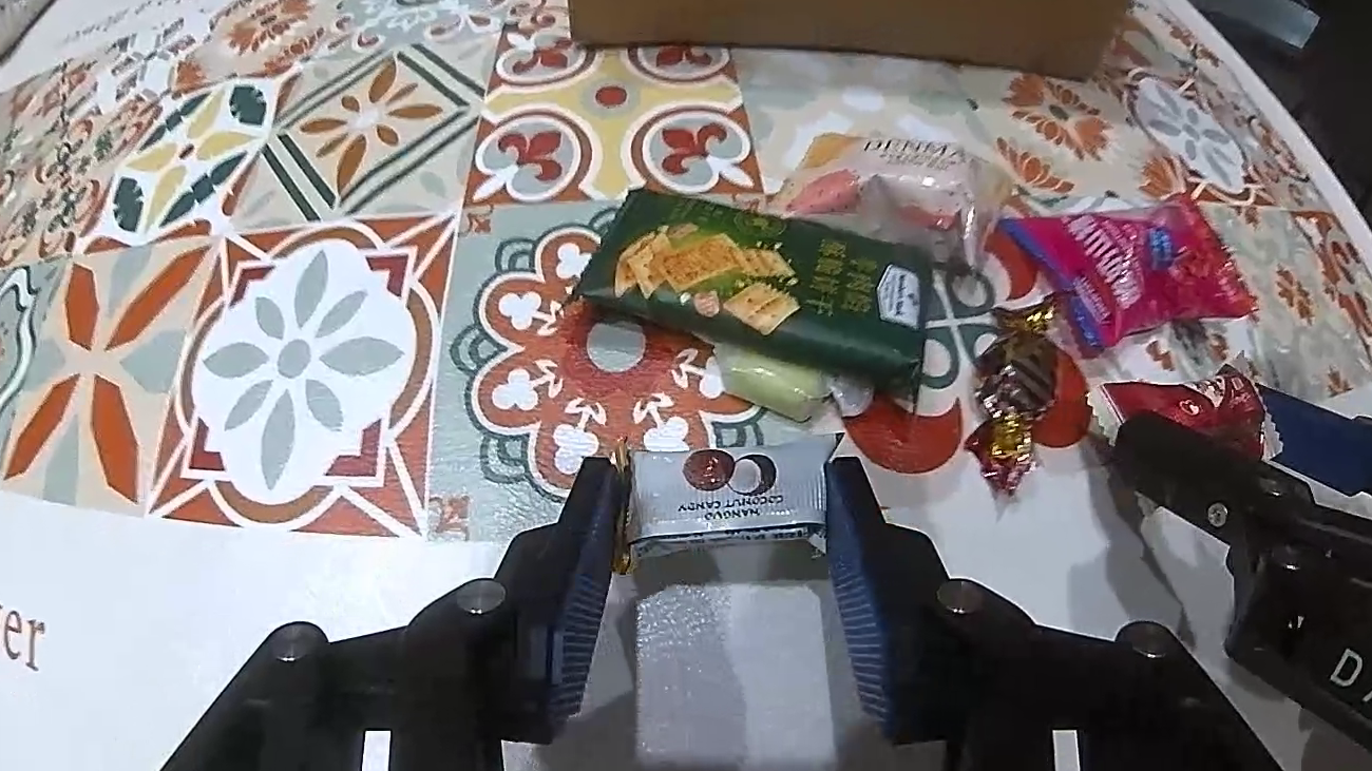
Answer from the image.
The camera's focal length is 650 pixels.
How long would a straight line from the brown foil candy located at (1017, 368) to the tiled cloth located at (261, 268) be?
21.7 cm
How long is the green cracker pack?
Probably 8.2 cm.
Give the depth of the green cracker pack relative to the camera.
Approximately 15.0 cm.
